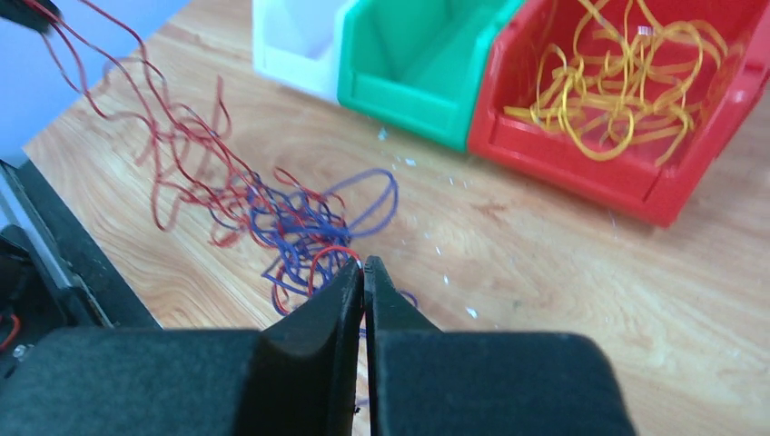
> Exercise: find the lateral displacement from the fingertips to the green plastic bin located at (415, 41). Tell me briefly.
Approximately 3.5 centimeters right.
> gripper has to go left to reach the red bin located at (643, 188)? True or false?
false
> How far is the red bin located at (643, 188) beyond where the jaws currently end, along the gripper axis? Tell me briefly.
I'd say 5.7 centimeters.
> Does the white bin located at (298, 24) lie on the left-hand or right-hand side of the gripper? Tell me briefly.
My answer: left.
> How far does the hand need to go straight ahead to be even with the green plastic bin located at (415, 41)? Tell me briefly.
Approx. 25.9 centimeters.
